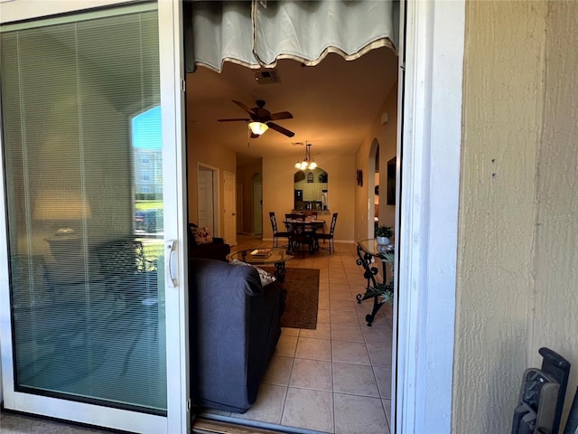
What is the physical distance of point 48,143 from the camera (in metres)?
1.34

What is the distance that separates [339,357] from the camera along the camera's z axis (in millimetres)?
1993

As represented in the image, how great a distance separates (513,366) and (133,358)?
1708 mm

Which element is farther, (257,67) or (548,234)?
(257,67)

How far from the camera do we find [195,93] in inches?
130

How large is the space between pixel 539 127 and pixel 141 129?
165cm

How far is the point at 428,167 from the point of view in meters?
0.89

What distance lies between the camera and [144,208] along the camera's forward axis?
126cm

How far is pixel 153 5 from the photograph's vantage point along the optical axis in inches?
46.1

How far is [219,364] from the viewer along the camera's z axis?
1.41m

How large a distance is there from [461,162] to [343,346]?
6.09 feet

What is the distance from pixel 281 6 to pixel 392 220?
2.60 metres

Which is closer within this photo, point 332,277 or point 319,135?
point 332,277

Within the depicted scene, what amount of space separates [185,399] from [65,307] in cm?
86

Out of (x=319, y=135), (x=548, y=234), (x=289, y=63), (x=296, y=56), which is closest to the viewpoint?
(x=548, y=234)

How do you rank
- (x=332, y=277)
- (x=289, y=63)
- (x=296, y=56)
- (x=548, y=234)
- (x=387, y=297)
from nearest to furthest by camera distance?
(x=548, y=234) → (x=296, y=56) → (x=387, y=297) → (x=289, y=63) → (x=332, y=277)

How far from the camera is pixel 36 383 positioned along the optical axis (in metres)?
1.44

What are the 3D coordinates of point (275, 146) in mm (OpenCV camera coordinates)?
(-375, -1899, 6574)

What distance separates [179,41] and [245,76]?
1.89 meters

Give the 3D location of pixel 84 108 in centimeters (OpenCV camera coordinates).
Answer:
(-108, -57, 130)

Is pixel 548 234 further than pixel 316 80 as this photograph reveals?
No

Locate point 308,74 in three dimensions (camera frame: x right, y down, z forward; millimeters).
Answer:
(221, -1615, 2787)

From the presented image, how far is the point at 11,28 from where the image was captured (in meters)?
1.34
